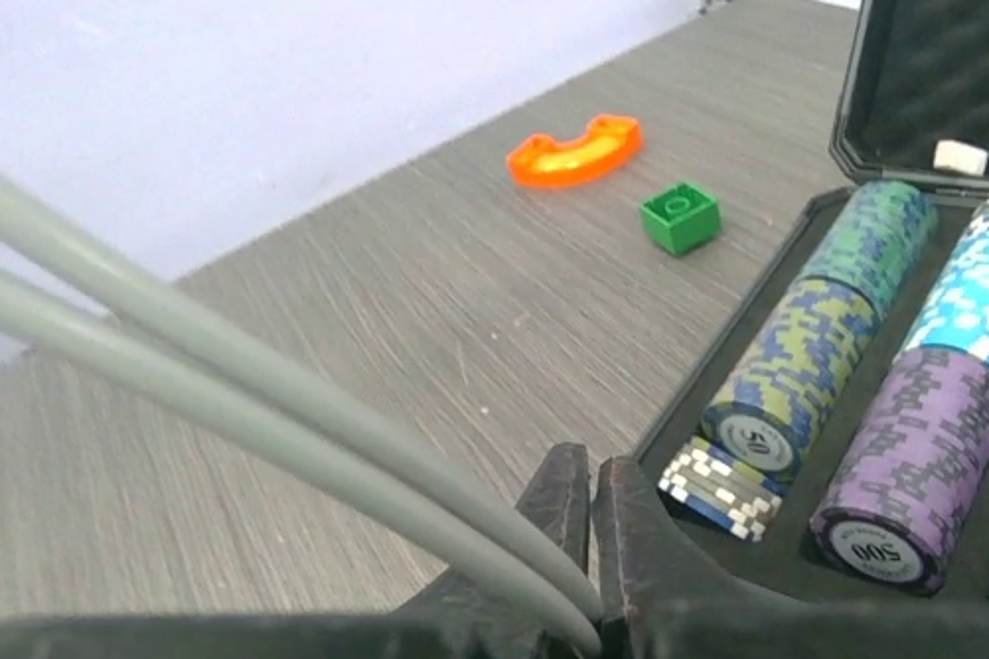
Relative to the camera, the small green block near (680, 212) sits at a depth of 45.8 centimeters.
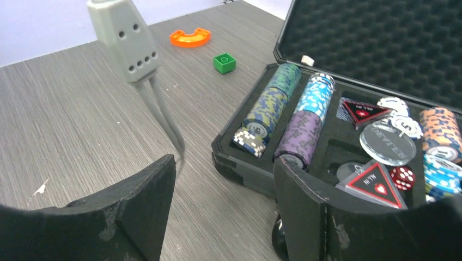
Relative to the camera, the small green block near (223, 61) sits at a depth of 43.8 centimeters.
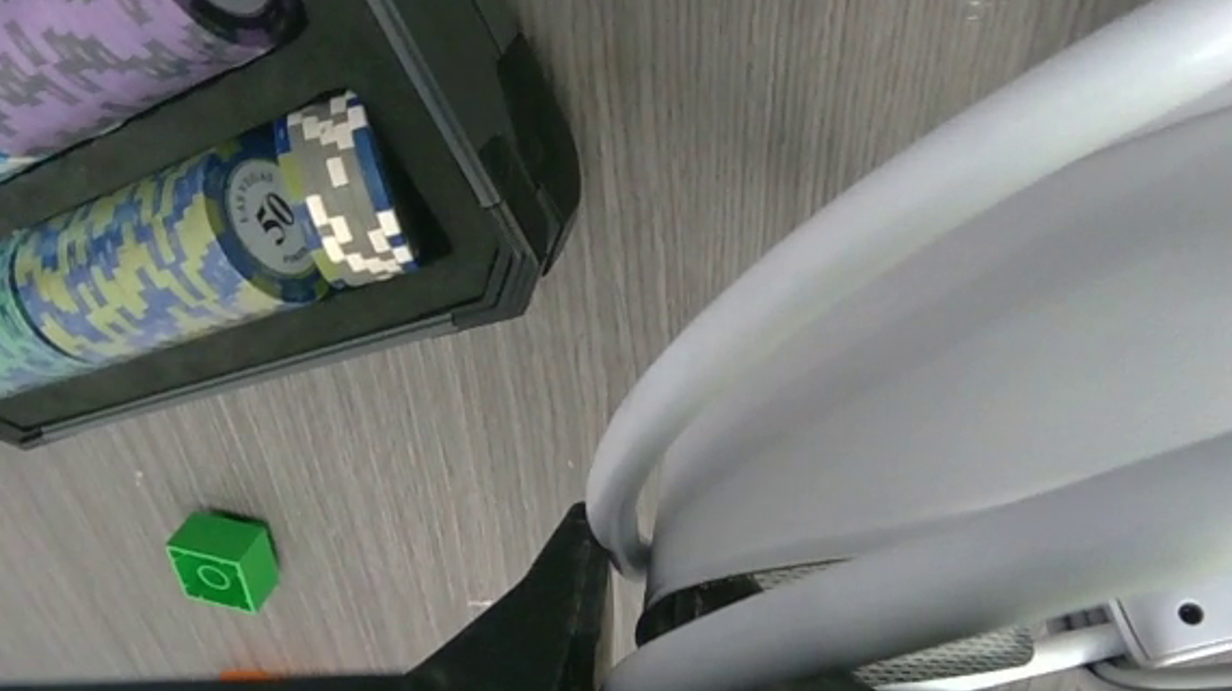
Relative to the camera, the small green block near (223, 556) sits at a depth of 35.2 centimeters.
